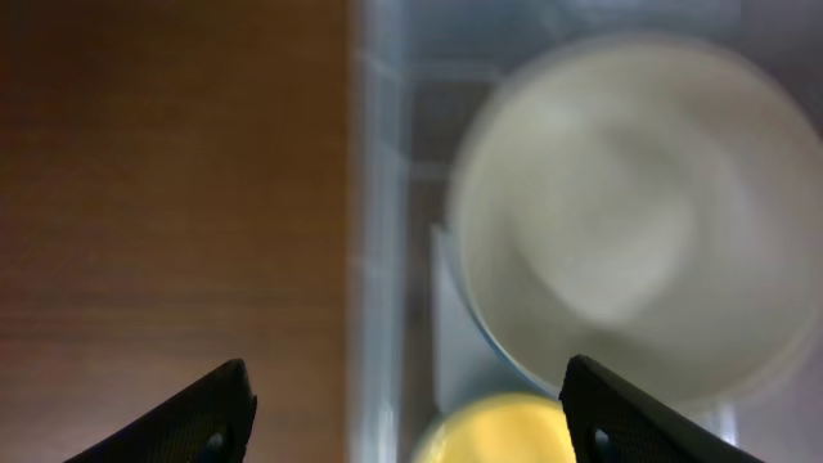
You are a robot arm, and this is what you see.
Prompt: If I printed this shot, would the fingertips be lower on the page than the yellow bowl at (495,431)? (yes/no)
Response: No.

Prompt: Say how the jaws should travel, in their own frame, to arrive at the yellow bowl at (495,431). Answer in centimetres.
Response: Go 5.2 centimetres to the right, 15.0 centimetres down and 10.5 centimetres forward.

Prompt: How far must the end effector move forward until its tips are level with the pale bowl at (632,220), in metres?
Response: It's 0.178 metres.

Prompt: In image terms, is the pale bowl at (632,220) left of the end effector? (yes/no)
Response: No.

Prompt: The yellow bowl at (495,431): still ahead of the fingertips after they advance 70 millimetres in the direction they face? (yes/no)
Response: Yes.

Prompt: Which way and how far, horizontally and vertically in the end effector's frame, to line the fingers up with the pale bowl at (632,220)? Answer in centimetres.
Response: Aligning the claw with the pale bowl at (632,220) in gripper coordinates takes 14.4 centimetres to the right and 4.1 centimetres down.

